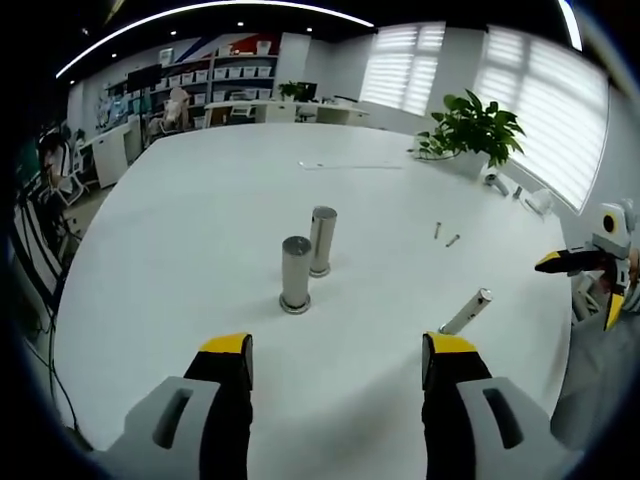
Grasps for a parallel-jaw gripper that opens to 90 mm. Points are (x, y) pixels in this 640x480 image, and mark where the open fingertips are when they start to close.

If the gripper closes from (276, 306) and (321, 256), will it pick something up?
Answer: Yes

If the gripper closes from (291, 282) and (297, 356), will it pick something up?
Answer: No

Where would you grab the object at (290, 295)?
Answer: [[250, 275], [339, 272]]

